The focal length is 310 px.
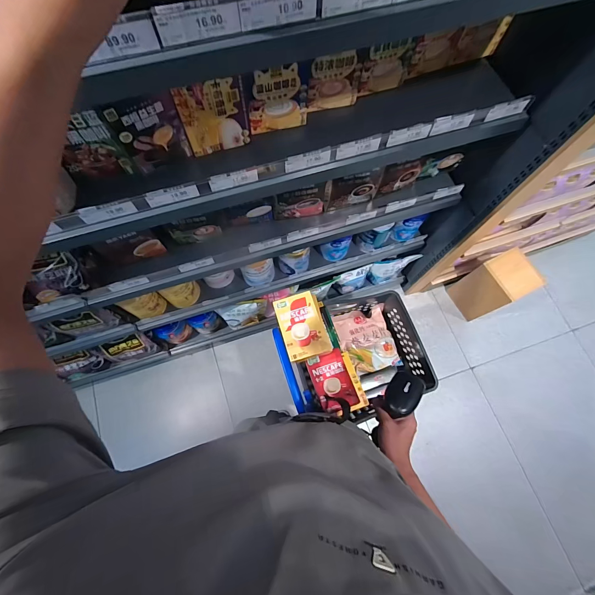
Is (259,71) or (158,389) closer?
(259,71)

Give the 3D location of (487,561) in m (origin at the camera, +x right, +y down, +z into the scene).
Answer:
(0.796, 1.110, 1.288)

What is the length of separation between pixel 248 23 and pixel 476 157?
0.80 meters

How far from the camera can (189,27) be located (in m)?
0.38

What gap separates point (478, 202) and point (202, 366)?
133.9 cm

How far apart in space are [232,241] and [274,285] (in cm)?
30.8

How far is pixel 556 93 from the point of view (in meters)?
0.67

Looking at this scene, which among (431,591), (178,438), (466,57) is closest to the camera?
(431,591)

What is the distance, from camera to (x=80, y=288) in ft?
2.71

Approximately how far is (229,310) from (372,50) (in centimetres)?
96.2

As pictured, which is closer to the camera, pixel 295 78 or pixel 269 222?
pixel 295 78

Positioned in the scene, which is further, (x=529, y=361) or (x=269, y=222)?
(x=529, y=361)

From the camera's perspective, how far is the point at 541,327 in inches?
62.48

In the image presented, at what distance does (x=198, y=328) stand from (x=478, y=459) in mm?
1412

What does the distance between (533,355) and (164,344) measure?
1810 mm

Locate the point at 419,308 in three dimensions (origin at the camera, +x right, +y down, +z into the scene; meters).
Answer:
(0.647, 0.059, 1.644)

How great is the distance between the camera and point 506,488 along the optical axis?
52.62 inches

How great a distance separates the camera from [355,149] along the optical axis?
2.194 feet

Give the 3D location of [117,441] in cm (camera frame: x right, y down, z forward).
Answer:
(-82.3, 65.9, 138.9)

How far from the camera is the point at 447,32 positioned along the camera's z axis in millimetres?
690

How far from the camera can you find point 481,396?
4.830ft

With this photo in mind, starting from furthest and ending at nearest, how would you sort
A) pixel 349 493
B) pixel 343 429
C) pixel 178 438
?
pixel 178 438
pixel 343 429
pixel 349 493

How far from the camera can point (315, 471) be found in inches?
14.08
